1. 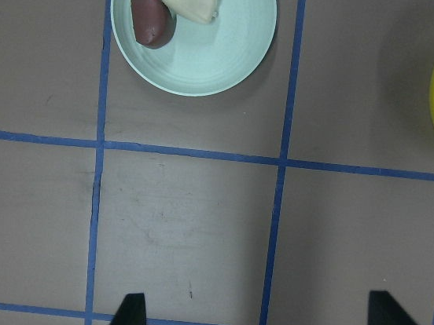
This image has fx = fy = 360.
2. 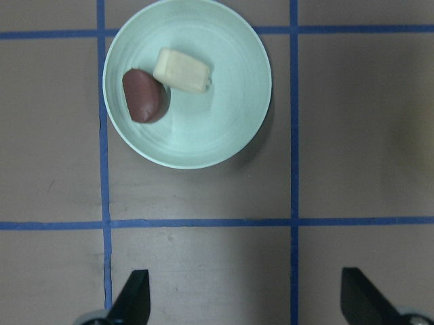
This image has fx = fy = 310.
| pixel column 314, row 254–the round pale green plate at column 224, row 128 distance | 200 mm. |
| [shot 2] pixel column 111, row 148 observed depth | 401 mm. |
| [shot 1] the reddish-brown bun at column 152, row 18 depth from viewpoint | 427 mm. |
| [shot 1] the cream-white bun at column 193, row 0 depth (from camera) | 429 mm. |
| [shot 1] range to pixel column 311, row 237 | 488 mm. |
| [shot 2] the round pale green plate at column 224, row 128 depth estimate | 394 mm. |
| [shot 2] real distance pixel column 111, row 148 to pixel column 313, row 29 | 295 mm. |
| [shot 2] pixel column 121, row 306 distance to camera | 114 mm. |
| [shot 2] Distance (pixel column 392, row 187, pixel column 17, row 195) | 483 mm. |
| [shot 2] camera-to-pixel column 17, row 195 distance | 406 mm. |
